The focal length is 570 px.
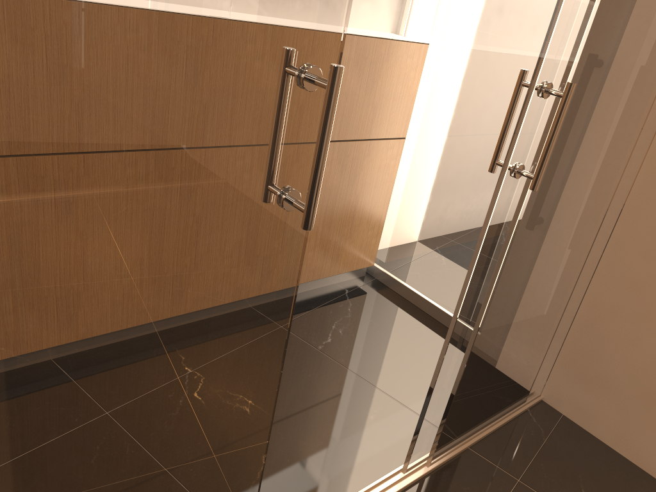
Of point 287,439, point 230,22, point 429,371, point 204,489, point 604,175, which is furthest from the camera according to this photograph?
point 429,371

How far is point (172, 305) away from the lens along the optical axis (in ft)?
3.54

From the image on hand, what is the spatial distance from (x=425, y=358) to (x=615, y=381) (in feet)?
2.88

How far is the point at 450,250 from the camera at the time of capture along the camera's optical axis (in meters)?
3.18

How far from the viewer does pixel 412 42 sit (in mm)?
2929

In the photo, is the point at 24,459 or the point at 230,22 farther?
the point at 24,459

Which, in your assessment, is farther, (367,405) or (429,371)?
(429,371)

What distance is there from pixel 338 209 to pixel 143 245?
2.19 m

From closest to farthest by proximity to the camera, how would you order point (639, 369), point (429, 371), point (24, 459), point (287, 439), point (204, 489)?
point (24, 459)
point (204, 489)
point (287, 439)
point (639, 369)
point (429, 371)

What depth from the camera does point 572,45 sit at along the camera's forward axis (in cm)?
160

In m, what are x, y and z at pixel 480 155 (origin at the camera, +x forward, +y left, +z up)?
(2.95, -0.79, 0.47)

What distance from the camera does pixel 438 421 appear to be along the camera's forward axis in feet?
7.17

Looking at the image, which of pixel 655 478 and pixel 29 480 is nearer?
pixel 29 480

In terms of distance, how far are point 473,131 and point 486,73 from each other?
0.29 meters

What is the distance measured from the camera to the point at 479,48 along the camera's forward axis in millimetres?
2857

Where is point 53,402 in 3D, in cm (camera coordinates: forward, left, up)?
(100, 48, -28)

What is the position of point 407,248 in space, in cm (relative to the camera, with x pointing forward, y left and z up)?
(342, -48, -1)

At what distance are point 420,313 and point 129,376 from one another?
246 cm

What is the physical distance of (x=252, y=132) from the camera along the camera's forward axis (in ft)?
3.36

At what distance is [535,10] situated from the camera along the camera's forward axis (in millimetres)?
2610

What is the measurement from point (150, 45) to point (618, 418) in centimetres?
255

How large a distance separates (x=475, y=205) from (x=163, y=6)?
2.42 m

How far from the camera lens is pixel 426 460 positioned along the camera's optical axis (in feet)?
7.41
